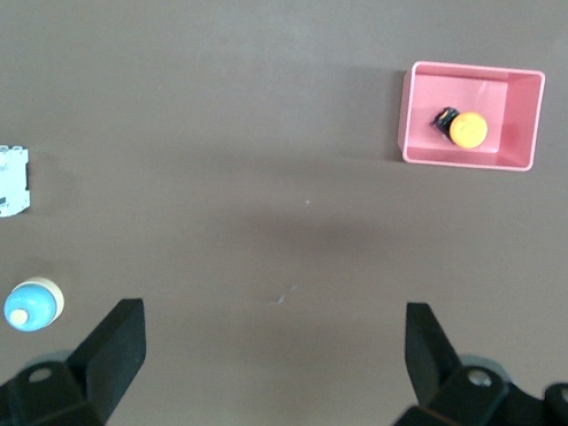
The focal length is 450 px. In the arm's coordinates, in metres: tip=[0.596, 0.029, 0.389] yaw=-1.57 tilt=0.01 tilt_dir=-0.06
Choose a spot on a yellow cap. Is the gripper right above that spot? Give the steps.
Yellow cap: pixel (468, 131)
Spot straight below the gripper: (296, 167)
Error right in the picture ≈ 0.183 m
Error up in the picture ≈ 0.047 m
Picture right, in the arm's axes = (cos(yaw), sin(yaw)) = (cos(-1.57), sin(-1.57)) = (0.001, -1.000)
Picture up, in the arm's axes = (-sin(yaw), cos(yaw)) = (1.000, 0.001)
Move = error right · picture right + error up · picture up = 0.183 · (0.001, -1.000) + 0.047 · (1.000, 0.001) = (0.047, -0.183) m
Goal = tip + move = (0.596, 0.029) + (0.047, -0.183) = (0.643, -0.154) m
Length of the move = √(0.047² + (-0.183)²) = 0.189 m
Lined up (within 0.02 m)? 0.189 ≥ 0.02, so no
